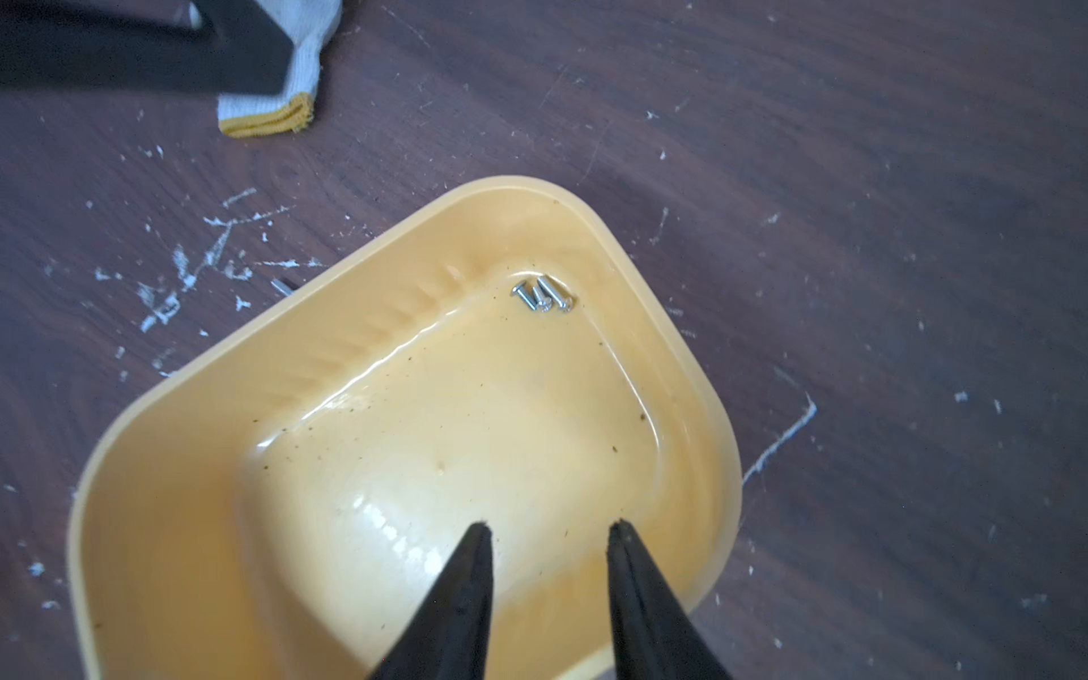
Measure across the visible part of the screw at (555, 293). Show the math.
Real span ≈ 2.4 cm
Endpoints: (539, 277), (570, 308)
Span in pixels = sqrt((570 - 539)^2 + (308 - 277)^2) = 44 px
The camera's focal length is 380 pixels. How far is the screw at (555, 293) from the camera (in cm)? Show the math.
Depth = focal length * real span / span in pixels = 380 * 2.4 / 44 = 20.7 cm
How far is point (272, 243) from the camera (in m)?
0.24
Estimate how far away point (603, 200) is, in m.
0.21
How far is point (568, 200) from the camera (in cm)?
14.7
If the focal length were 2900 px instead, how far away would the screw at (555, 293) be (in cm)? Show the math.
Depth = focal length * real span / span in pixels = 2900 * 2.4 / 44 = 158.2 cm
